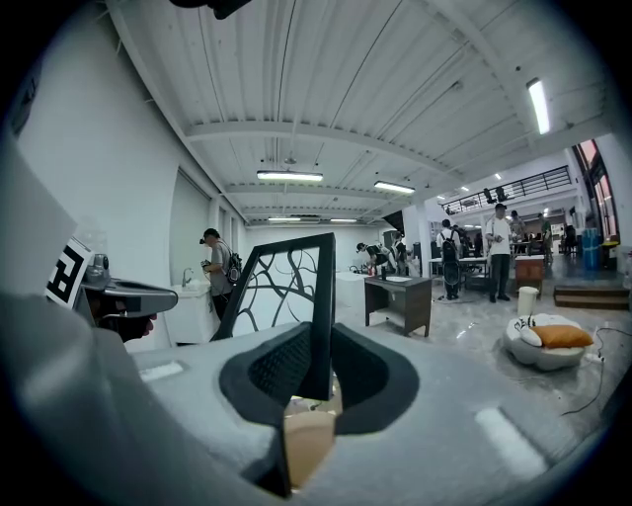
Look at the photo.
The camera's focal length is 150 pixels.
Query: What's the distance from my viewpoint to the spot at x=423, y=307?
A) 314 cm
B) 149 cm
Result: B
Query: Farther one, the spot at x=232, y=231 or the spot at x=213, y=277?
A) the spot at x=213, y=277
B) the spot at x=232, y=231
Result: B
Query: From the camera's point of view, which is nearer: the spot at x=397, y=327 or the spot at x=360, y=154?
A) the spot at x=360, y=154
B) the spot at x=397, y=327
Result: B
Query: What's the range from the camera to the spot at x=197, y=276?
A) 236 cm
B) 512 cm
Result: A
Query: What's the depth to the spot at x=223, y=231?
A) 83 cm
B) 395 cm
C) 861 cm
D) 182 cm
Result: B
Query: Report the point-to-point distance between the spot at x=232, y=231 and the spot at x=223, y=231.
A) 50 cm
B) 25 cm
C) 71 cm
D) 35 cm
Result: A
